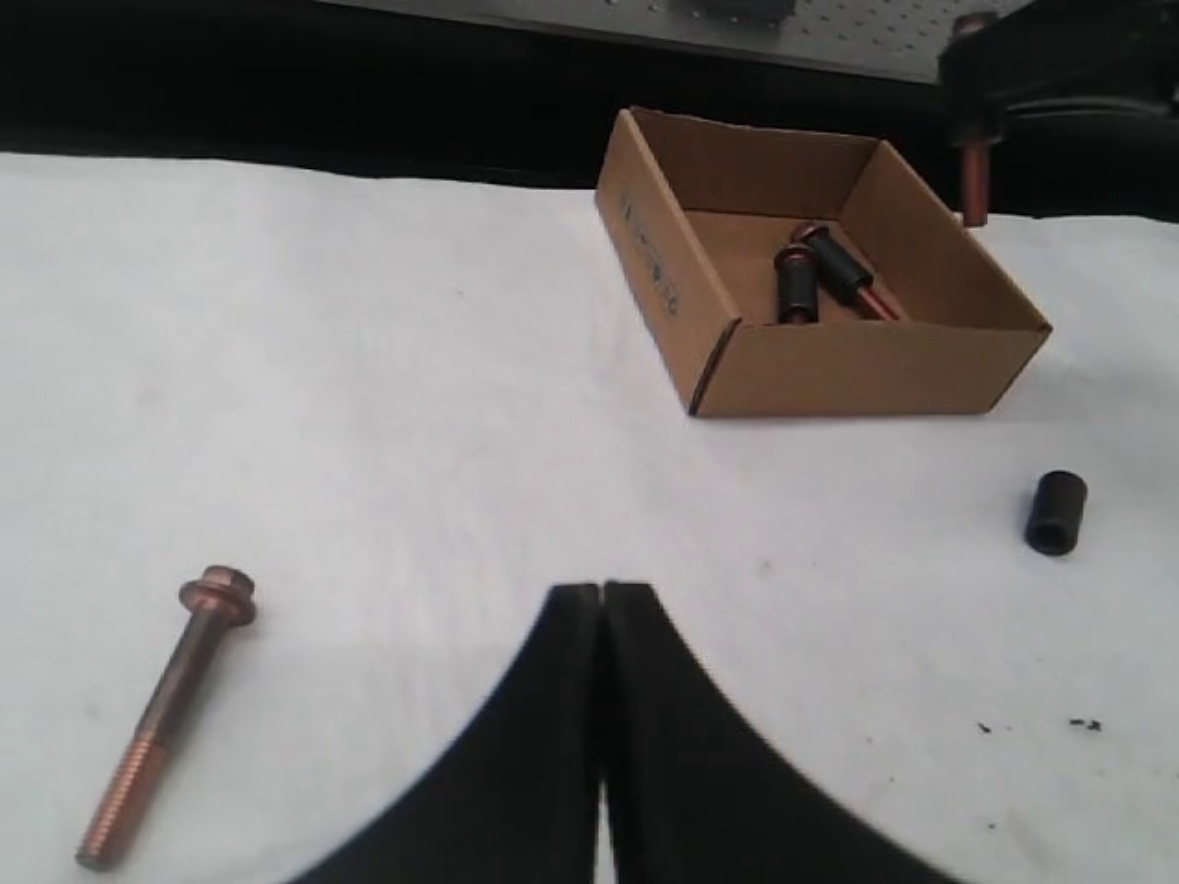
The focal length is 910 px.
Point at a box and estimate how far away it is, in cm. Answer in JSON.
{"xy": [864, 369], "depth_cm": 36.9}
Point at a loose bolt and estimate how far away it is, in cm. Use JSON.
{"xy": [164, 715], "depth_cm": 22.7}
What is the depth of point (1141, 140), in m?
0.619
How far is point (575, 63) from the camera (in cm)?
47.6
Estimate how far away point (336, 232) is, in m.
0.395
